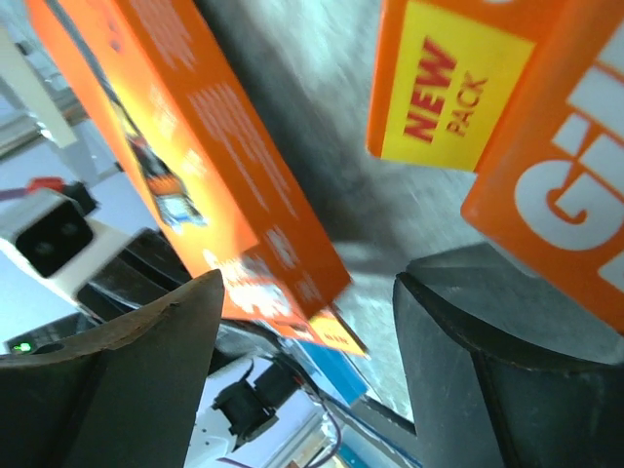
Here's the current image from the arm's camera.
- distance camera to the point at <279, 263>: 129 mm
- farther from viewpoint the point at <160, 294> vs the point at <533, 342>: The point at <160, 294>
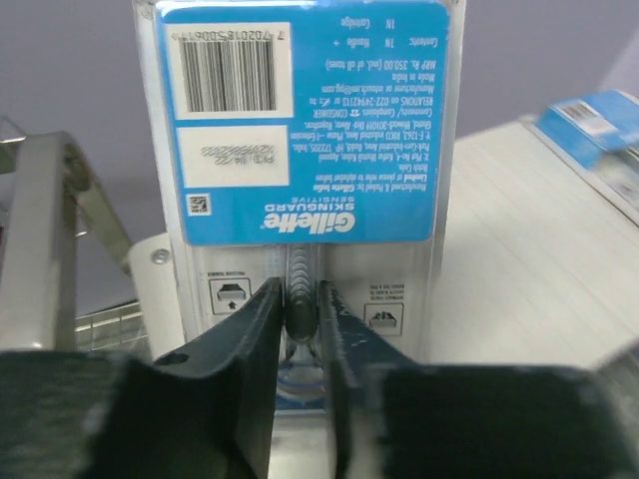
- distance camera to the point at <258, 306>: 111 mm
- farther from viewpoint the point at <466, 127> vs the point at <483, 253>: The point at <466, 127>
